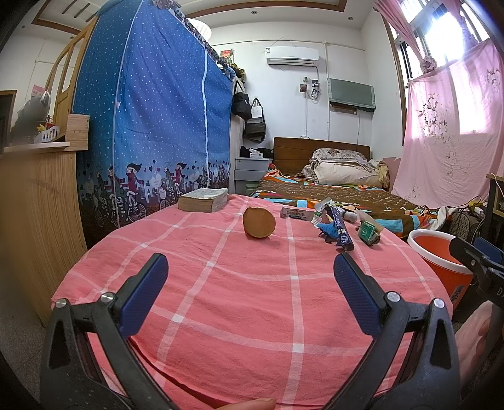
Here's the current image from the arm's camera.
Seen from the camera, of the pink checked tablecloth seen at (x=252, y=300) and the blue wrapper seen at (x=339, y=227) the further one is the blue wrapper.
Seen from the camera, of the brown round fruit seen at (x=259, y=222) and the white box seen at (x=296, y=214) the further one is the white box.
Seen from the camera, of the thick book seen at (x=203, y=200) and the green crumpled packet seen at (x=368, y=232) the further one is the thick book.
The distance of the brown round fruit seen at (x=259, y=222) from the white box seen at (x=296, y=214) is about 138 mm.
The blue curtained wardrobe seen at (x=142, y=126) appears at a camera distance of 731 mm.
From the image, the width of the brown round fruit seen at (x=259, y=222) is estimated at 53 mm.
